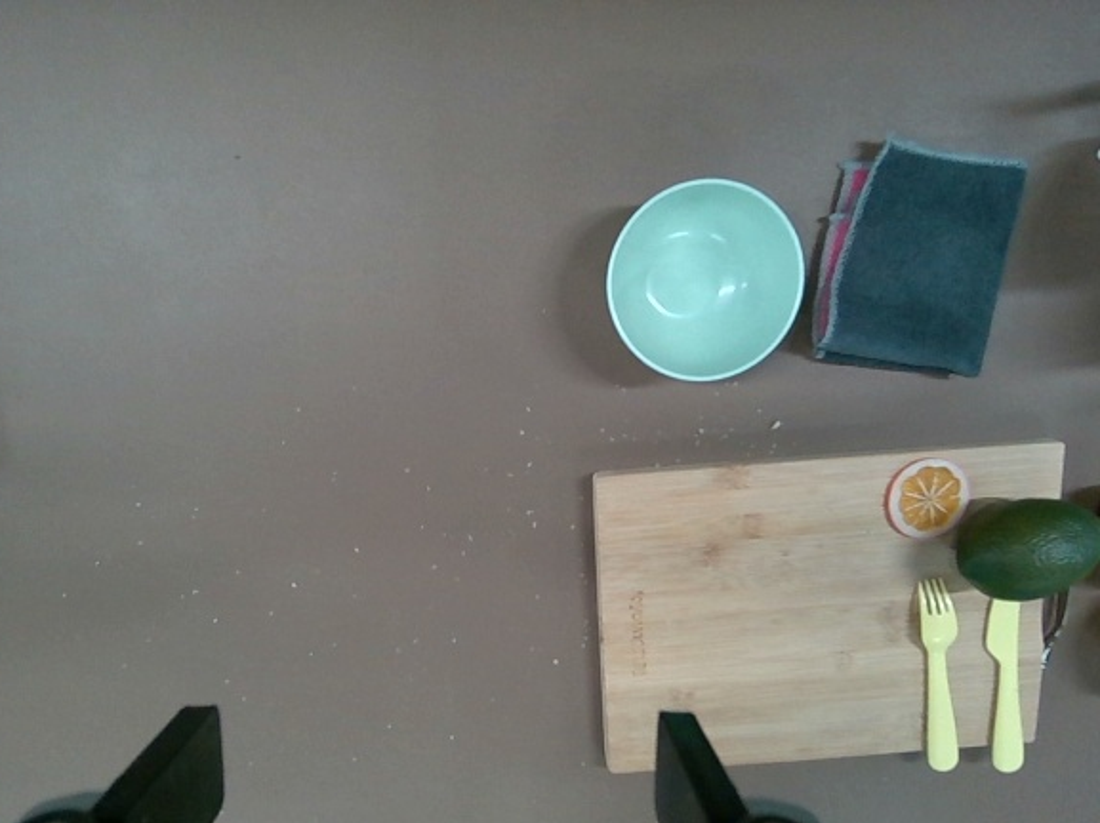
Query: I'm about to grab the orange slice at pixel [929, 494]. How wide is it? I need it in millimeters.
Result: about 57 millimeters
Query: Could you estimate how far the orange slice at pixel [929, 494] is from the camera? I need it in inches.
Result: about 20 inches
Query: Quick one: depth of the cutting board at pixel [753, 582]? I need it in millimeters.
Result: about 529 millimeters
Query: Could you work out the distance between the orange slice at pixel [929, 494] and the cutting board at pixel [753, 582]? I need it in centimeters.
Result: about 13 centimeters
